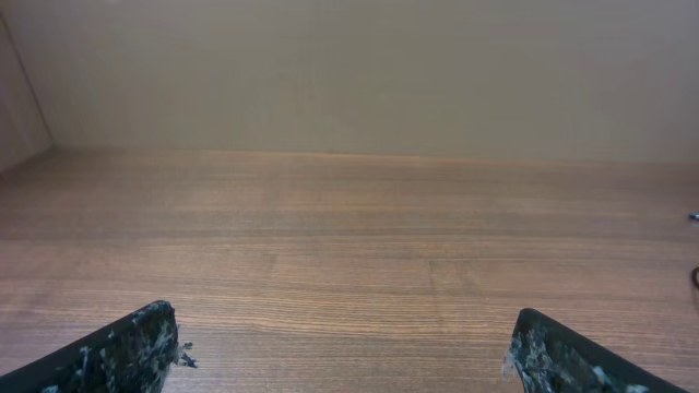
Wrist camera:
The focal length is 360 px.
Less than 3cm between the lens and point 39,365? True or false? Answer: False
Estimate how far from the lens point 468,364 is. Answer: 27.6cm
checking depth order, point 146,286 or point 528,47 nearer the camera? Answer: Point 146,286
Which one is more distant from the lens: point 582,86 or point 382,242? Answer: Point 582,86
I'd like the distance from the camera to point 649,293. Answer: 34.5cm
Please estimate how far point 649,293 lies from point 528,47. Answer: 37.4cm
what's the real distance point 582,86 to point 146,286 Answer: 66.2cm
